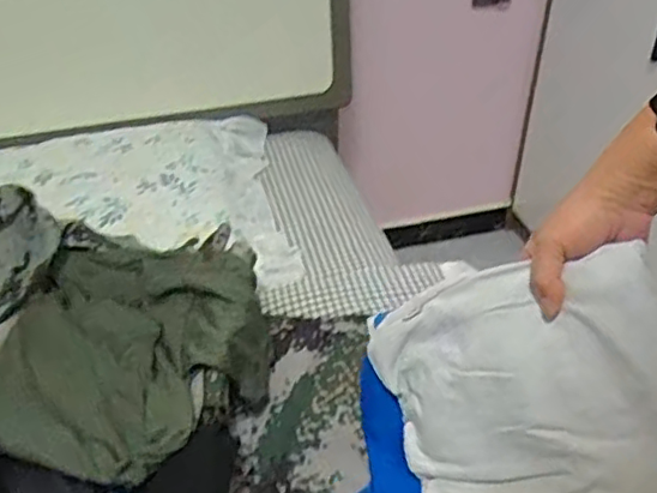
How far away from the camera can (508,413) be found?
564 millimetres

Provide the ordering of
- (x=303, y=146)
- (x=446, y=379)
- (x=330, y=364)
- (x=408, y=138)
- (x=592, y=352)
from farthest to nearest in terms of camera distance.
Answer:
(x=408, y=138) → (x=303, y=146) → (x=330, y=364) → (x=446, y=379) → (x=592, y=352)

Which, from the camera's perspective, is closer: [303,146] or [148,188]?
[148,188]

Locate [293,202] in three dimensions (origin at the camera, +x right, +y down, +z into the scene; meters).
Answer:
(-0.061, -0.077, 1.207)

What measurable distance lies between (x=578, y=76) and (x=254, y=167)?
947mm

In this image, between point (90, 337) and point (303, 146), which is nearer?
point (90, 337)

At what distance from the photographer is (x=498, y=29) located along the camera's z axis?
1.553 m

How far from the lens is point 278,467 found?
2.509ft

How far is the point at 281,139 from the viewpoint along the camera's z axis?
1.304m

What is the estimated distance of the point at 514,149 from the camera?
69.89 inches

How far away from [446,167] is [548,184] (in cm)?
36.2

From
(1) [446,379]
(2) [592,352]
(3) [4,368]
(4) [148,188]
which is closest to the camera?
(2) [592,352]

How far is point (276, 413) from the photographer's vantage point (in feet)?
2.615

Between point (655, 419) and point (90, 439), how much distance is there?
0.513 metres

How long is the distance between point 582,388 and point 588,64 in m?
1.374

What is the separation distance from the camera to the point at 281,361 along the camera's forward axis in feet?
2.749

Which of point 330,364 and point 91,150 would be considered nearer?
point 330,364

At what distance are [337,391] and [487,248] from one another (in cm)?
115.3

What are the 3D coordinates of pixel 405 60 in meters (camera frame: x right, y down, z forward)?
(0.164, -0.393, 1.475)

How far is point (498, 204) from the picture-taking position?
183.6cm

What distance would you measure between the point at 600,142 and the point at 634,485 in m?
1.471

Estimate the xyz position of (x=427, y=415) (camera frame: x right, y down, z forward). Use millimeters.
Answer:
(84, 144, 603)

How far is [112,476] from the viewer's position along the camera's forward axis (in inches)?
26.71
